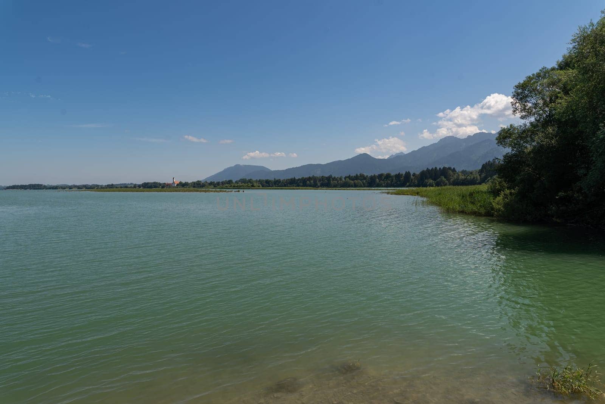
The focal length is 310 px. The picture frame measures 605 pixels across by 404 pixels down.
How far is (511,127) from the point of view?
4556cm

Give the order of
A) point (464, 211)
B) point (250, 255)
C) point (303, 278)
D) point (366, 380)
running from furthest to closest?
point (464, 211) → point (250, 255) → point (303, 278) → point (366, 380)

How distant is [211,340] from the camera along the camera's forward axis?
10609 mm

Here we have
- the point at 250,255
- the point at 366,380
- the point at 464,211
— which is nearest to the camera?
the point at 366,380

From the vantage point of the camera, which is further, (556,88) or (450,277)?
(556,88)

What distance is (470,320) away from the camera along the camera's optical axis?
12.2 m

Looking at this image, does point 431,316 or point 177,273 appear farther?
point 177,273

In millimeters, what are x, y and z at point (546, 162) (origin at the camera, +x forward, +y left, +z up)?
(34344, -26883, 4380)

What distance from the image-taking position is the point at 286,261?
21062 mm

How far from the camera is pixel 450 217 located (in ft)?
154

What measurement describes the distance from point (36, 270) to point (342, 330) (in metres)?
18.9

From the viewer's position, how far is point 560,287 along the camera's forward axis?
1591cm

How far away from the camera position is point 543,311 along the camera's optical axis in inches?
510

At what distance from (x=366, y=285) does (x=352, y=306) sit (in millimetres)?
2979

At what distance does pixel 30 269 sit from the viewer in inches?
749

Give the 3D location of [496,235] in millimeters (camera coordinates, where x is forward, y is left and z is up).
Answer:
(31281, -19471, -3343)

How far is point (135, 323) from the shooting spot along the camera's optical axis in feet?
39.4

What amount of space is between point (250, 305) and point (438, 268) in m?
12.3

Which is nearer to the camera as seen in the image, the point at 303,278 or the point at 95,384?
the point at 95,384

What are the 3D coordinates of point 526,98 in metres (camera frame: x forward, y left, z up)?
(43.88, -31.57, 14.55)

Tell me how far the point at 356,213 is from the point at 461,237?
25.4m

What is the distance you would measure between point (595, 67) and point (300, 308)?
31.3 meters

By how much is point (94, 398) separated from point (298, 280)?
1043 centimetres
